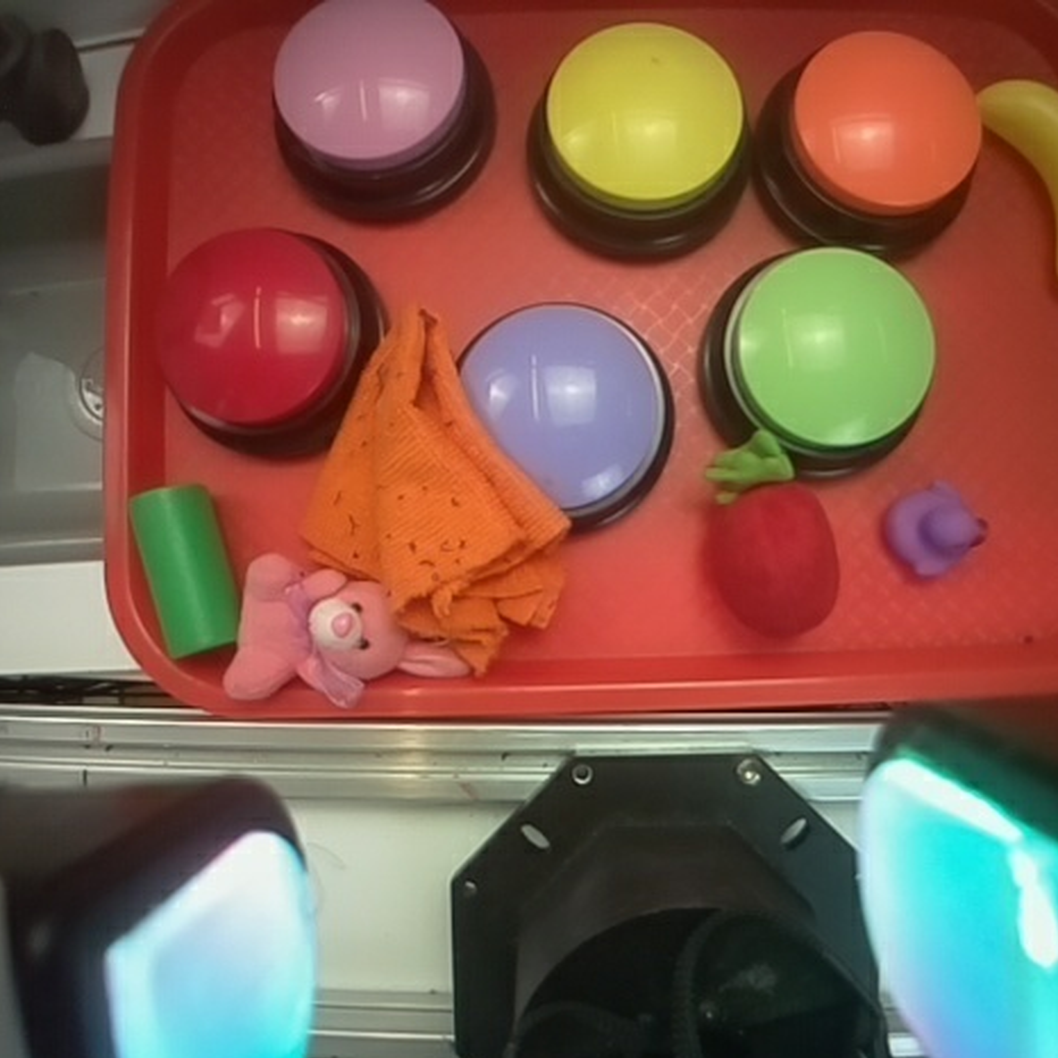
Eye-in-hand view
What camera-frame translation would place the strawberry at (775, 552) exactly where the green button at (827, 348) is (left/right, up/down, forward/back)? Report lengths in centimetres. right by 2.0 centimeters, up by 7.1 centimeters, forward by 0.7 centimeters
where is the purple button at (371, 80) relative to the green button at (827, 348) in camera left/right, up/down, forward/back terms? Report lengths in centimetres. left by 16.2 centimeters, up by 10.0 centimeters, forward by 0.3 centimeters
Would the gripper, opening to 8 centimeters, be too small for the strawberry at (775, 552)? True or false? false
Is the green button at (827, 348) too wide for gripper fingers that max out at 19 centimeters? True or false? false
